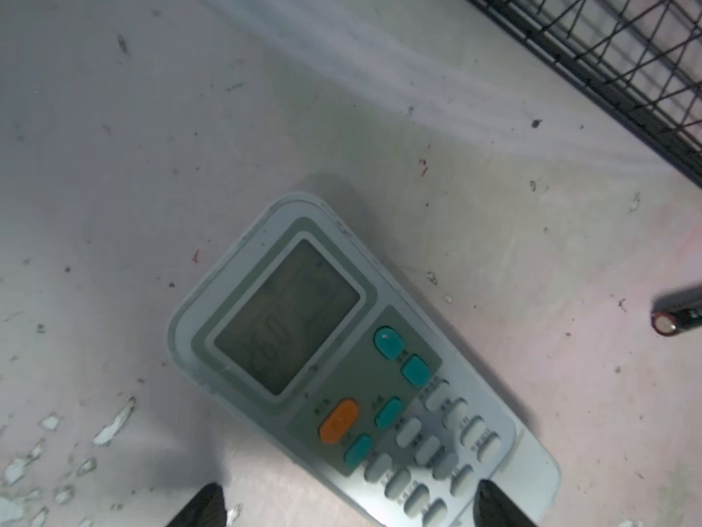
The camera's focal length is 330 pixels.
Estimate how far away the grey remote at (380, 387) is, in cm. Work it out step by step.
Real size ~ 5.7 cm
Edge pixels: (304, 468), (438, 326)
Apparent size = sqrt((438 - 304)**2 + (468 - 326)**2) = 195 px
Distance = focal length * real size / apparent size = 330 * 5.7 / 195 = 9.6 cm
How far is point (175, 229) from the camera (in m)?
0.094
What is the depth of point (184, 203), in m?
0.093
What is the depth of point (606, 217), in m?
0.126
